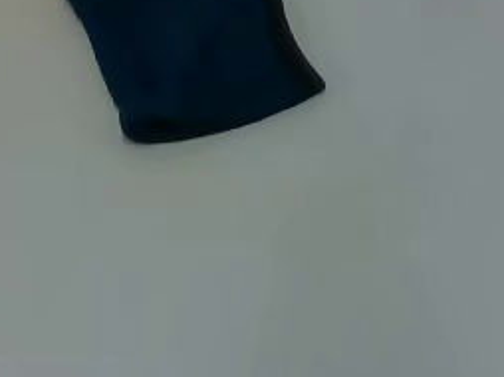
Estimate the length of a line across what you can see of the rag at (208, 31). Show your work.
True size ≈ 10.1 cm
Edge pixels: (97, 64), (284, 10)
Apparent size = √((284 - 97)² + (64 - 10)²) = 195 px
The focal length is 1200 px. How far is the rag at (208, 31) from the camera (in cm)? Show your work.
Depth = focal length × true size / apparent size = 1200 × 10.1 / 195 = 62.2 cm
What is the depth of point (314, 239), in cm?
55.7
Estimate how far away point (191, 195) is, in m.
0.571
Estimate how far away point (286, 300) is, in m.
0.540
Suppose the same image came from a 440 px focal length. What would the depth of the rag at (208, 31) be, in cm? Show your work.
Depth = focal length × true size / apparent size = 440 × 10.1 / 195 = 22.8 cm
